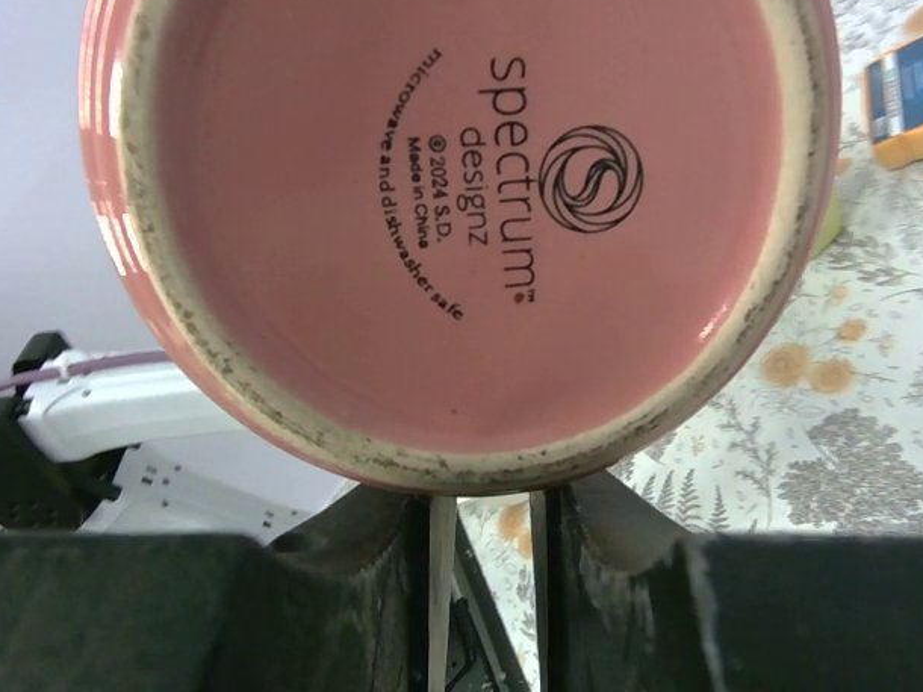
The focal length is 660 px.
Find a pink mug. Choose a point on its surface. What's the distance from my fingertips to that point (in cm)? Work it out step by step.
Where the fingertips would meet: at (494, 416), depth ~ 14.9 cm
Pink mug: at (457, 177), depth ~ 6.9 cm
Forward = object depth - fingertip depth = 6.9 - 14.9 = -8.0 cm
Right of the fingertips ~ -0.3 cm
Down from the fingertips ~ -3.5 cm
Total distance = sqrt(forward**2 + right**2 + down**2) = sqrt((-8.0)**2 + (-0.3)**2 + (-3.5)**2) = 8.7 cm
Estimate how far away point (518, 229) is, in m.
0.072
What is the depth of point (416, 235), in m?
0.071
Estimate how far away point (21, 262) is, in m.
0.702
